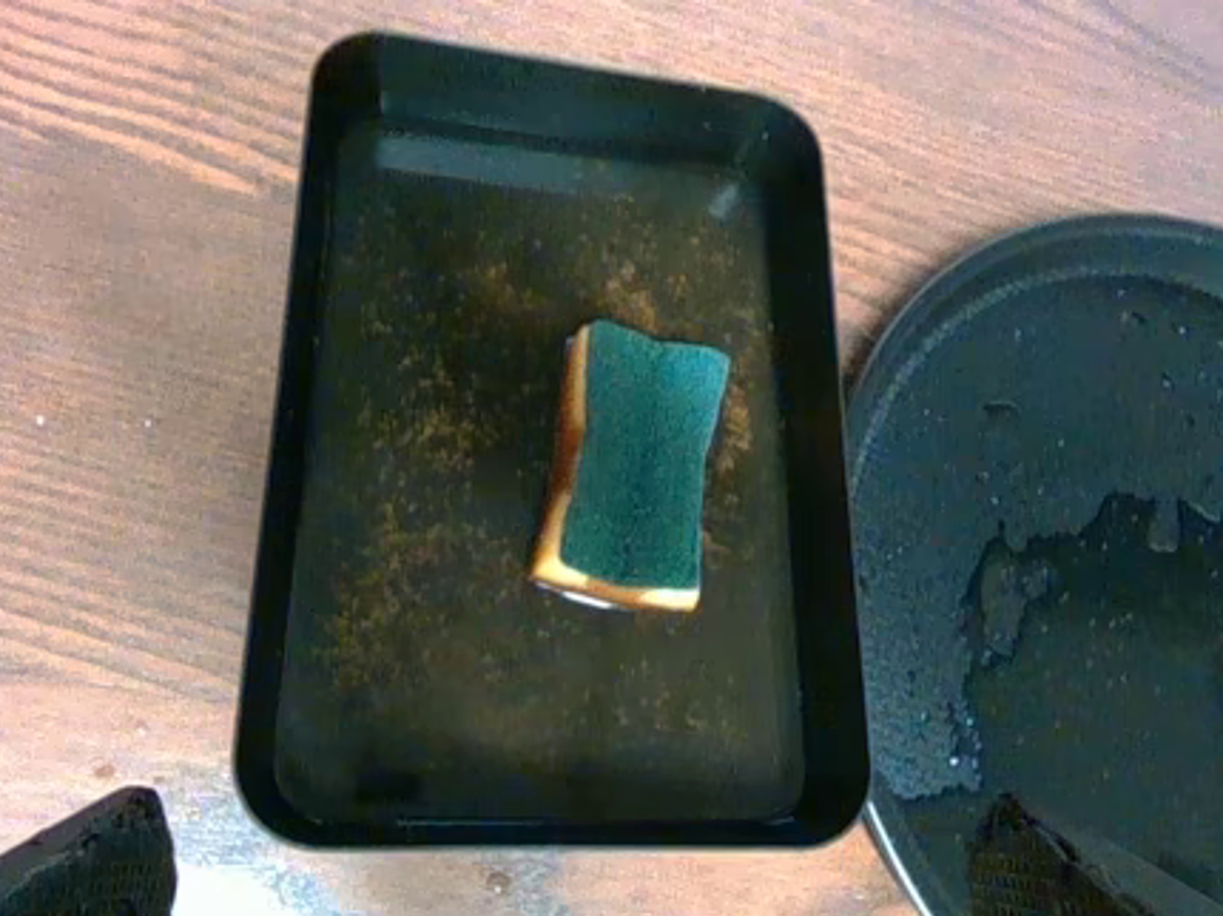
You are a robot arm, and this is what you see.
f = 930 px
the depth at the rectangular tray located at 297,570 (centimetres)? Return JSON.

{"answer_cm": 29.5}

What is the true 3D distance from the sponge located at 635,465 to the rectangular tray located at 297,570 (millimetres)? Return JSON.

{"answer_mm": 114}

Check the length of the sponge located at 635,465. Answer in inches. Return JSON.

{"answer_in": 3.6}

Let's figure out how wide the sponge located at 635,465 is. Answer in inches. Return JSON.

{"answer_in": 2.0}

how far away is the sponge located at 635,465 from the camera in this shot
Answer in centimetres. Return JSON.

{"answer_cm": 30.1}

